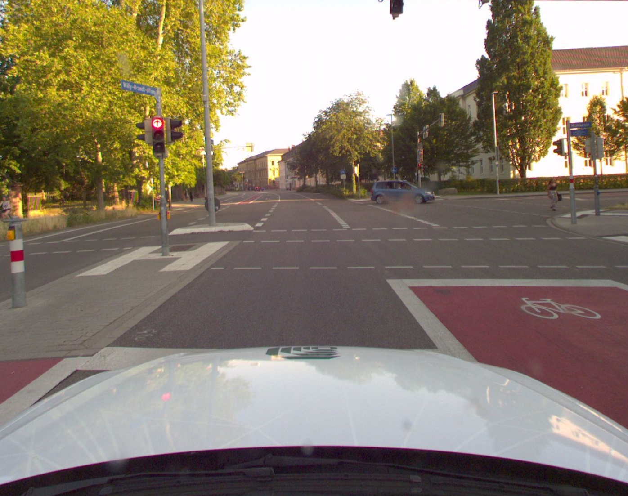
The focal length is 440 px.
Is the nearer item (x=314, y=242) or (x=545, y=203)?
(x=314, y=242)

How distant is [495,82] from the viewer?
130ft

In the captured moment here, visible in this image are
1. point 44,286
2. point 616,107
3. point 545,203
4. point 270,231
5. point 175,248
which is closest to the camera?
point 44,286

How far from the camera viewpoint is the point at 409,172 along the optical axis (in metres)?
51.9

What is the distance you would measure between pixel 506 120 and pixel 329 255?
3543cm

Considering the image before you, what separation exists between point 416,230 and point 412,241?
268 cm

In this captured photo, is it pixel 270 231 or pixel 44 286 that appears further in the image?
pixel 270 231

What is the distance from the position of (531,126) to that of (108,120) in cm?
3452

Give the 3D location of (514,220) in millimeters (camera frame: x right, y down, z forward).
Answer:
(7684, -1104, 17185)

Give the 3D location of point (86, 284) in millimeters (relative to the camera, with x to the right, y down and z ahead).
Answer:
(-3822, 588, 7317)

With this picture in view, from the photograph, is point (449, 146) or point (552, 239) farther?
point (449, 146)

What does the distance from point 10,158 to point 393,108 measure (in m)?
43.9

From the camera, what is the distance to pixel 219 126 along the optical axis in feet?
125

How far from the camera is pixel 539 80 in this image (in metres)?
39.6

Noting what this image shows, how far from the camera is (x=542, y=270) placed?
7.78 m

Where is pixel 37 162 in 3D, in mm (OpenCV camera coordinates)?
(-32745, -9870, 49222)

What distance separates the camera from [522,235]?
12.8 metres

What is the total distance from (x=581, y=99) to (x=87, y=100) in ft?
174

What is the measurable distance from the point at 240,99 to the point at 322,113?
444 inches

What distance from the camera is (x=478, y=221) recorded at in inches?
669

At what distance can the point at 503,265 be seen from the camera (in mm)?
8304

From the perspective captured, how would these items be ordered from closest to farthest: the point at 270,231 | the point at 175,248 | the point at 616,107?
the point at 175,248, the point at 270,231, the point at 616,107

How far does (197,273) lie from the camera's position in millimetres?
7783
